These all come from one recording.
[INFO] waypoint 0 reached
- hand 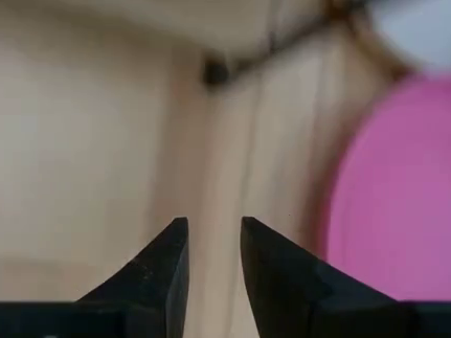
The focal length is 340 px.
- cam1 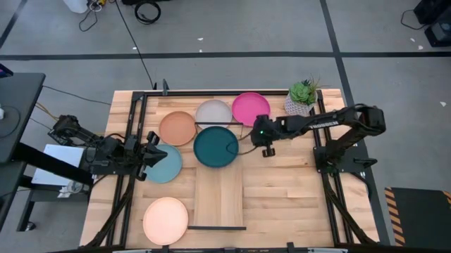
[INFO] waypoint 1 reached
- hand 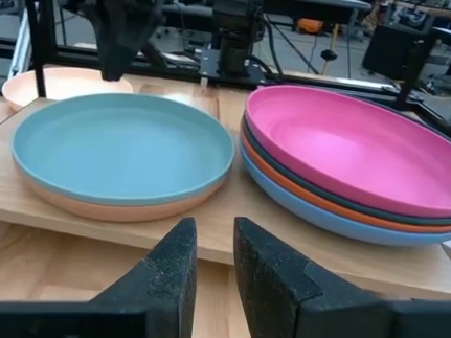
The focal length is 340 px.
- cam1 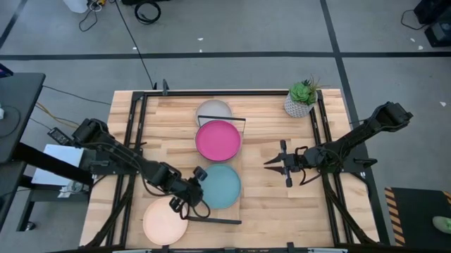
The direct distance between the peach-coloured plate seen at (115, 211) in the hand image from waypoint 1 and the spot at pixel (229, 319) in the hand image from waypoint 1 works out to 0.106 metres.
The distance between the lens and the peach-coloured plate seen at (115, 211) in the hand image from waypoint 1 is 0.218 metres.
